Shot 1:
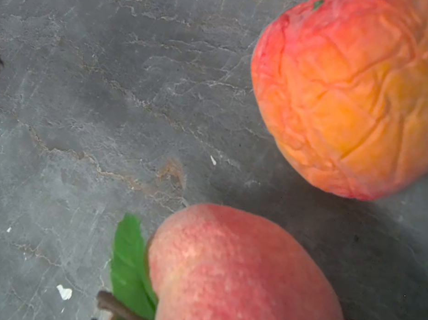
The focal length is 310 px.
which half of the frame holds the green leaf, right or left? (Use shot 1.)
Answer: left
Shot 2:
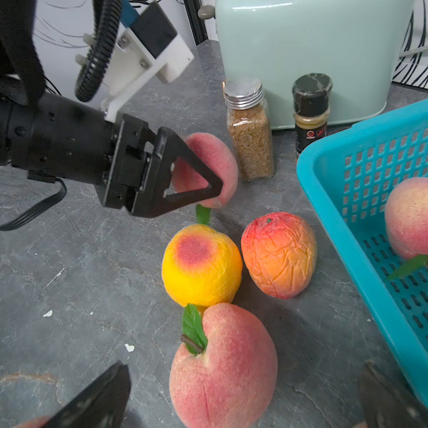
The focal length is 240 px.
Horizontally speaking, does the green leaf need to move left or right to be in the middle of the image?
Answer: left
